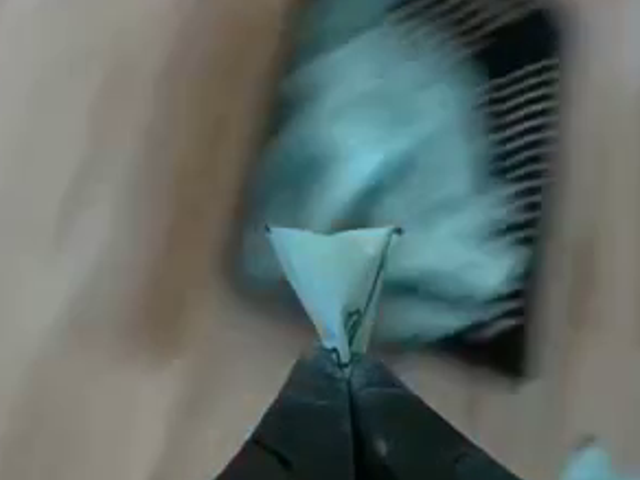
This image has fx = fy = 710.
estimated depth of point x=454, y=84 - 266 millimeters
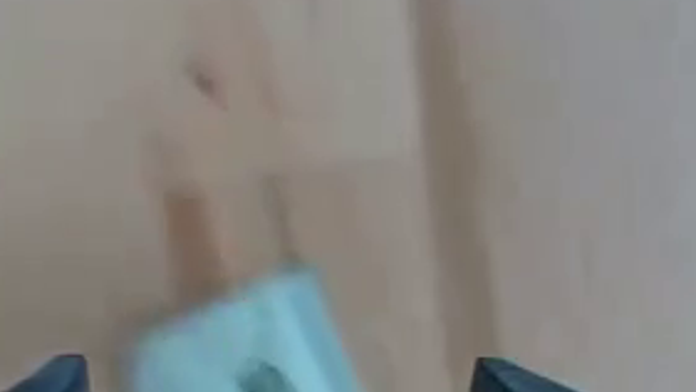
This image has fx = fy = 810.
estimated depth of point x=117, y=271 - 128 millimeters
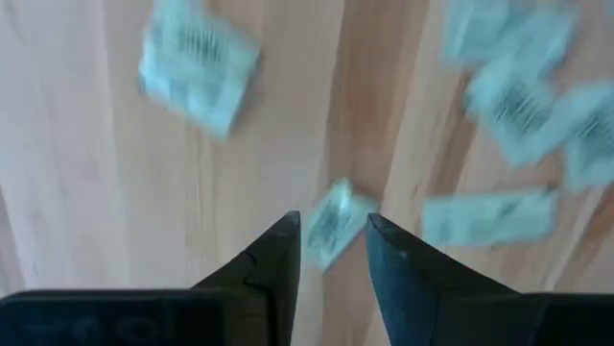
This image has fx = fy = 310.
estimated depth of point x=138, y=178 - 209 millimeters
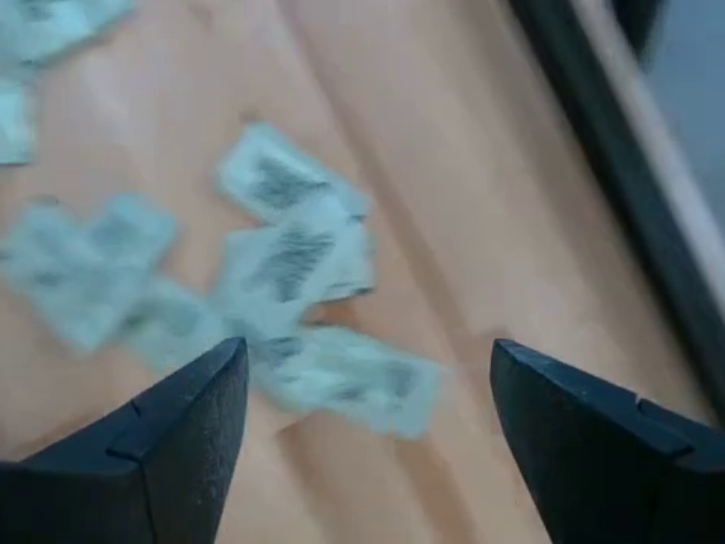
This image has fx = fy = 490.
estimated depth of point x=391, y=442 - 219 millimeters
